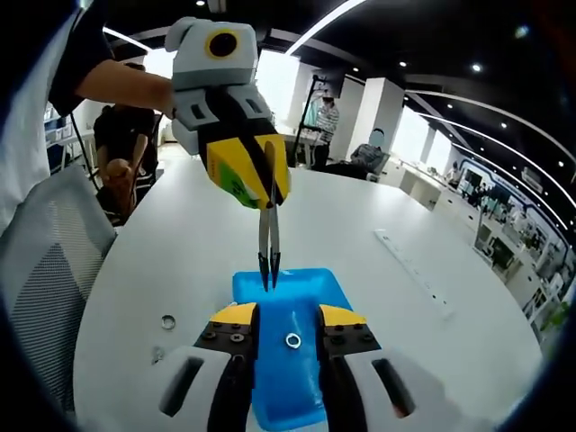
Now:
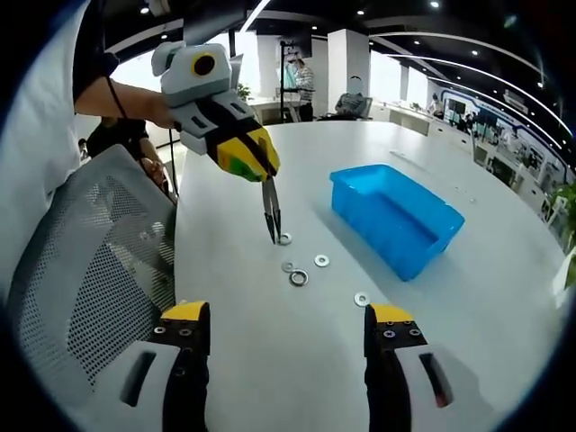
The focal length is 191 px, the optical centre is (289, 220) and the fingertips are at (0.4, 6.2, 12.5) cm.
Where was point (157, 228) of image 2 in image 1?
[93, 258]
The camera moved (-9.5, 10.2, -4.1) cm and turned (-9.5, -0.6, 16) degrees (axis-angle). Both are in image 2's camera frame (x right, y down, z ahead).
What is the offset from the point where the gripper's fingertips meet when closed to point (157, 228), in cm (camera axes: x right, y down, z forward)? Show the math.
In image 1: (93, 258)
Lens distortion: too large to triangulate
Depth by eye: about 23.5 cm
Right of the camera: about -19.5 cm
Down from the camera: about 1.2 cm
Offset = (right, down, depth) - fingertips = (-19.5, 1.2, 23.5) - (0.4, 6.2, 12.5) = (-19.9, -5.0, 11.0) cm
Is that point where the fingertips would close? no
